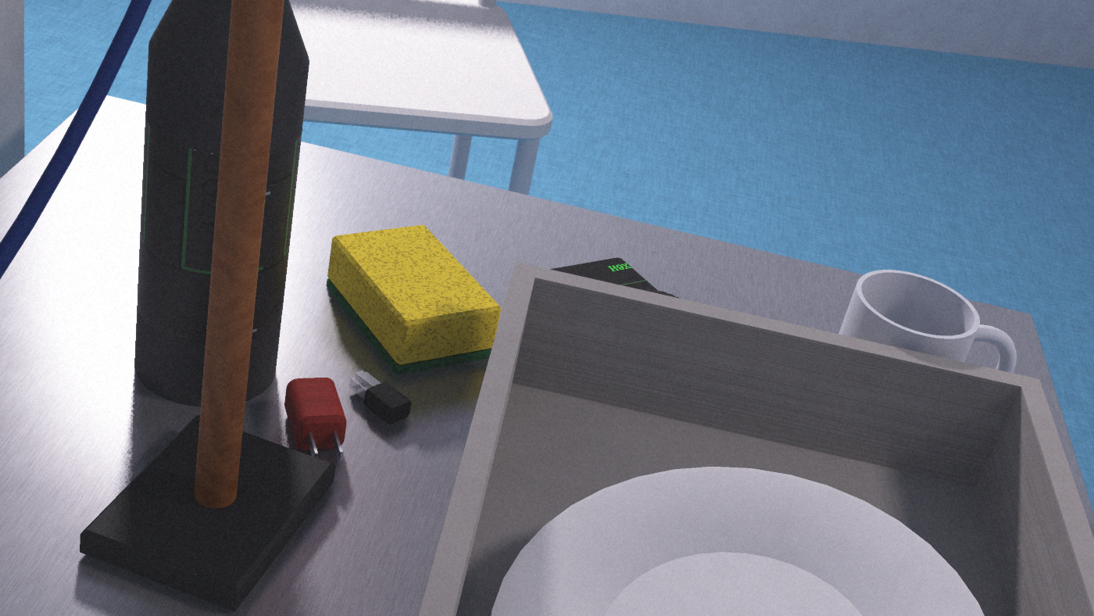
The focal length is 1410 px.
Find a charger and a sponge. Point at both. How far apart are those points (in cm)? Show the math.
Charger: pixel (316, 415), depth ≈ 72.0 cm
Sponge: pixel (412, 299), depth ≈ 80.5 cm
Difference across the image ≈ 7.3 cm
Depth difference = 80.5 - 72.0 = 8.5 cm
Straight-line distance = sqrt(difference across the image^2 + depth difference^2) = sqrt(7.3^2 + 8.5^2) = 11.2 cm
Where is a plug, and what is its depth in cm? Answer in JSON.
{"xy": [380, 397], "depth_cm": 76.2}
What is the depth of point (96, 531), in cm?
63.1
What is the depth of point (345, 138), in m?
2.670
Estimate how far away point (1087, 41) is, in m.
3.865
